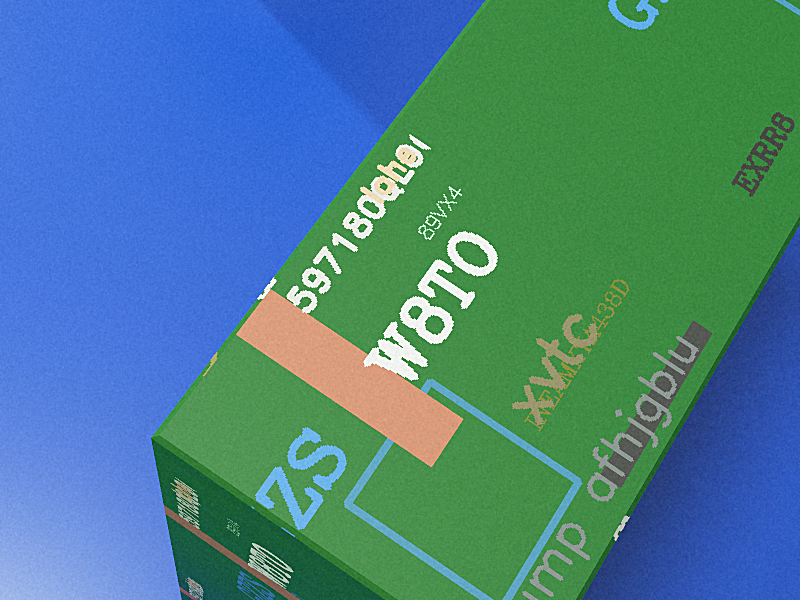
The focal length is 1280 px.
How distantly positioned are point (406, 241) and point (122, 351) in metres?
0.224

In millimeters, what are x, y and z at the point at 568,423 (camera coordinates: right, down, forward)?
(23, 17, 177)

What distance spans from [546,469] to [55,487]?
234 millimetres

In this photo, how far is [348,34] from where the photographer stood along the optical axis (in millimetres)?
436

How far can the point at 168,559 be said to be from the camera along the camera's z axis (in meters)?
0.369

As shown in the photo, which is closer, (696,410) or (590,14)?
(590,14)

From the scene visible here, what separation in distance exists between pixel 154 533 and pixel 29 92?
0.149 metres

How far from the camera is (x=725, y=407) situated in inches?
16.11

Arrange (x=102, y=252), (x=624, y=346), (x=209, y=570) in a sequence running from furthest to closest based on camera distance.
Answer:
(x=102, y=252) > (x=209, y=570) > (x=624, y=346)

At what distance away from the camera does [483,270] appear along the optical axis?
183mm

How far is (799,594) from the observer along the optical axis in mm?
392

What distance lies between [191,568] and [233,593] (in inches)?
0.50

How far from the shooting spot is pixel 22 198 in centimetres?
40.0

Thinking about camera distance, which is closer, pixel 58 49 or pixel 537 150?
pixel 537 150

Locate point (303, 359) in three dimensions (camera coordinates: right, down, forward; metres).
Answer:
(-0.013, 0.008, 0.175)

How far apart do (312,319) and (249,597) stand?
0.093m

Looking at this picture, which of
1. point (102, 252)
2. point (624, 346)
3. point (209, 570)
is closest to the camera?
point (624, 346)

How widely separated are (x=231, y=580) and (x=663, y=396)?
0.102 metres

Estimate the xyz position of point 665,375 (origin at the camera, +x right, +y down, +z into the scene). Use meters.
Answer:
(0.038, 0.011, 0.181)

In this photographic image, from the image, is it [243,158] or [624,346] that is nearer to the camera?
[624,346]

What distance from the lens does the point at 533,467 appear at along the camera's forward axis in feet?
0.570

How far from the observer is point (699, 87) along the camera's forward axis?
0.650ft

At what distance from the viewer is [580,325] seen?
182 millimetres
